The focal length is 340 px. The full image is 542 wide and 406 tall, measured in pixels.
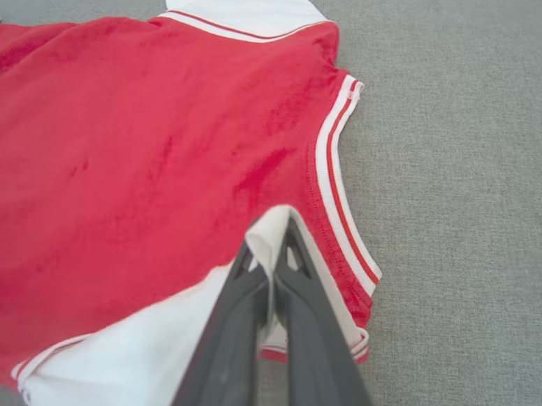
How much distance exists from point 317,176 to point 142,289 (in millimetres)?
132

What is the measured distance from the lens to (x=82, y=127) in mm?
266

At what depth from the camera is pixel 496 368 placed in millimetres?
182

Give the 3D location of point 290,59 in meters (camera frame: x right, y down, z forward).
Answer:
(0.015, -0.109, 0.260)

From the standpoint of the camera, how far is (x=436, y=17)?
297mm

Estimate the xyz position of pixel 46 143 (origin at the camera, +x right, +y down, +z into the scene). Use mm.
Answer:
(-170, -45, 263)

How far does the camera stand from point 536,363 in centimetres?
18.1

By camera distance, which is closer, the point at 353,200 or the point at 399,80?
the point at 353,200

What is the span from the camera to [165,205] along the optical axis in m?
0.233

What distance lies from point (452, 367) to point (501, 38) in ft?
0.895

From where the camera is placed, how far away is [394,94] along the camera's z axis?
25.8 centimetres

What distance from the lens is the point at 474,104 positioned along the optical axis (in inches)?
9.90

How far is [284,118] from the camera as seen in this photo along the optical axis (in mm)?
249

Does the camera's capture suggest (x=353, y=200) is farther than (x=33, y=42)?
No

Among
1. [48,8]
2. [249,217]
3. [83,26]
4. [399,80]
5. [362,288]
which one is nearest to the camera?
[362,288]

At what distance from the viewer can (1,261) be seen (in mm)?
227

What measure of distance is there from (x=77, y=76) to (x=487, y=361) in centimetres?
36.0

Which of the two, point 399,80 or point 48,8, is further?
point 48,8

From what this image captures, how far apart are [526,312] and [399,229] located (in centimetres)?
8.8

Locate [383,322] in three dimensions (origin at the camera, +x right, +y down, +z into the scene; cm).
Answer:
(6.6, 7.1, 19.6)

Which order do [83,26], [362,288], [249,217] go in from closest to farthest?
[362,288], [249,217], [83,26]

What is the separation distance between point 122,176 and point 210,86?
0.313ft

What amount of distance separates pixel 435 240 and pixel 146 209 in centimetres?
19.1
